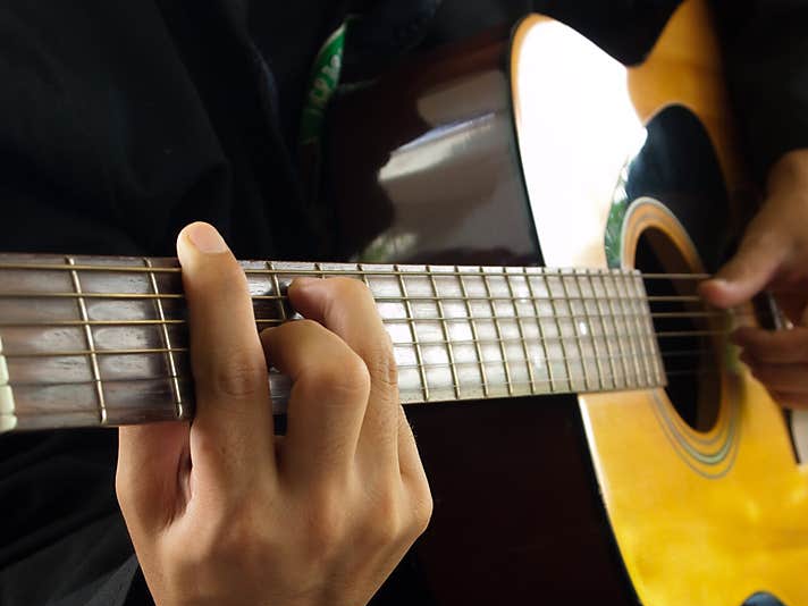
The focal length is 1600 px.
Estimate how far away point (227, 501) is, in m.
0.452
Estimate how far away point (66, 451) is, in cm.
55.4
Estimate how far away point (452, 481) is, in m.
0.596
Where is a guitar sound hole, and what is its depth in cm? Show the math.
Position in the image: (682, 330)
Edges: (653, 228), (707, 430)
Size in the image = √((707 - 653)² + (430 - 228)²) = 209 px
Real size ≈ 9.4 cm
Depth = focal length · real size / size in the image = 1600 · 9.4 / 209 = 72.0 cm
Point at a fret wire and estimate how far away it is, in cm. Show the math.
Position in the image: (90, 345)
Edges: (70, 258), (106, 424)
Size in the image = √((106 - 70)² + (424 - 258)²) = 170 px
Real size ≈ 4.6 cm
Depth = focal length · real size / size in the image = 1600 · 4.6 / 170 = 43.3 cm
